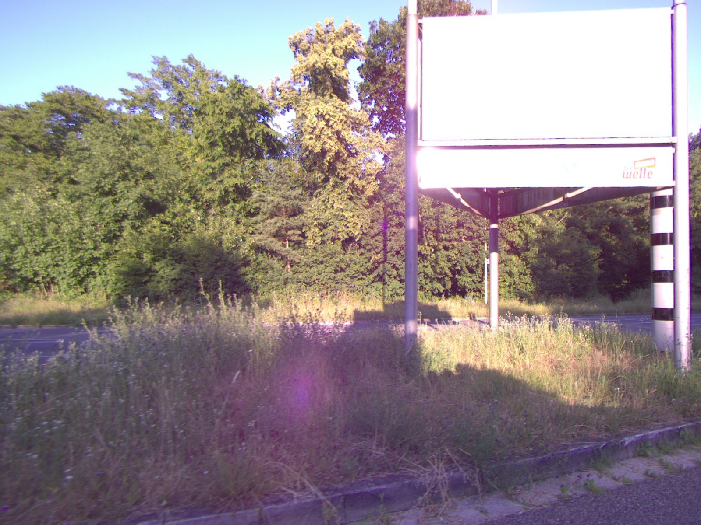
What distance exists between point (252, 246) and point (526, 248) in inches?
829

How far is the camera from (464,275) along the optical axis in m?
28.0

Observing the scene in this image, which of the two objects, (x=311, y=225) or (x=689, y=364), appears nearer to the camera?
(x=689, y=364)

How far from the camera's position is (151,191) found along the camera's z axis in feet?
85.8

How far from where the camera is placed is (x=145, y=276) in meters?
24.0

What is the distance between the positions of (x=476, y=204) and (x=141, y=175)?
2447 centimetres

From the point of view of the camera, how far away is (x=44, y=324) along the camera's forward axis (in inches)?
652

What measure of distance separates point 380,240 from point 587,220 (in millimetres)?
23711

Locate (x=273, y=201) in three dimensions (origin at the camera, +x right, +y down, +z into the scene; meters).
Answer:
(-4.79, -3.68, 27.27)

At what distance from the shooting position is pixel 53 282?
25.6m

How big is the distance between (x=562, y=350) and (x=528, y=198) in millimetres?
2498

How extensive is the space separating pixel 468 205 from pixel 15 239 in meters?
25.7

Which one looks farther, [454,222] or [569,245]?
[569,245]

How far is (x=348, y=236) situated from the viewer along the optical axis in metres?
32.4

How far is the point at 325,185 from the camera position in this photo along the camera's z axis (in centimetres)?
2917

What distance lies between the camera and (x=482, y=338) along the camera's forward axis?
6.54 meters

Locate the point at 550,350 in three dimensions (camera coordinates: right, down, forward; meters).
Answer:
(2.94, 1.24, 6.22)

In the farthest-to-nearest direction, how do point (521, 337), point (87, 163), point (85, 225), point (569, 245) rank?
point (569, 245), point (87, 163), point (85, 225), point (521, 337)

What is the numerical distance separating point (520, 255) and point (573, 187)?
86.2 feet

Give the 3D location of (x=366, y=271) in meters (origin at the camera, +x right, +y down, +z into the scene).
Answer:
(1.14, 0.56, 29.58)

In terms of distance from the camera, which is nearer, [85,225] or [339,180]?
[85,225]

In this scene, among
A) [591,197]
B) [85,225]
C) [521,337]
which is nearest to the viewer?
[591,197]

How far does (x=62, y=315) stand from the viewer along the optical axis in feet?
57.6
